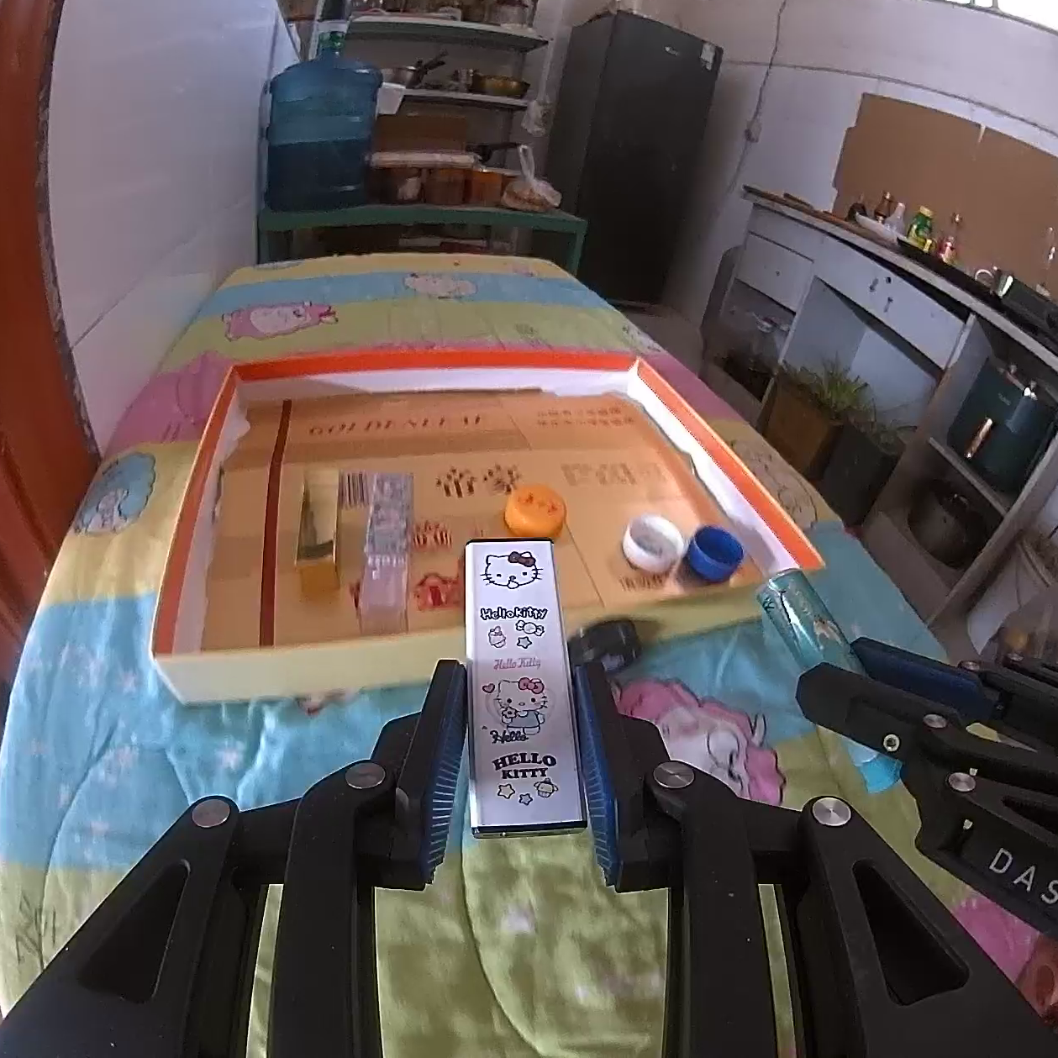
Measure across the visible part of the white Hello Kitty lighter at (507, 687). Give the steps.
Actual span: about 2.3 cm
Opposite edges: (470, 689), (569, 684)
Span in the image = sqrt((569 - 470)^2 + (689 - 684)^2) = 99 px
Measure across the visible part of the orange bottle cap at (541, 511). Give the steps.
Actual span: about 3.0 cm
Opposite edges: (504, 510), (566, 512)
Span in the image = sqrt((566 - 504)^2 + (512 - 510)^2) = 62 px
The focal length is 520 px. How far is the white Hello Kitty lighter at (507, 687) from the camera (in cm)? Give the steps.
Distance = focal length * actual span / span in the image = 520 * 2.3 / 99 = 12.1 cm
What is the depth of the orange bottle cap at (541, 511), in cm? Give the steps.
Distance = focal length * actual span / span in the image = 520 * 3.0 / 62 = 25.2 cm
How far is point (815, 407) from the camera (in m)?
1.250
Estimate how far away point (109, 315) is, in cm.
25.8
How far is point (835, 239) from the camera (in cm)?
102.5
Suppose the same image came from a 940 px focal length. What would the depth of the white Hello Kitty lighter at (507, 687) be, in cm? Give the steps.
Distance = focal length * actual span / span in the image = 940 * 2.3 / 99 = 21.8 cm
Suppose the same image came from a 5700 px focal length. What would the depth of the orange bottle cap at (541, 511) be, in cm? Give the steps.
Distance = focal length * actual span / span in the image = 5700 * 3.0 / 62 = 275.8 cm
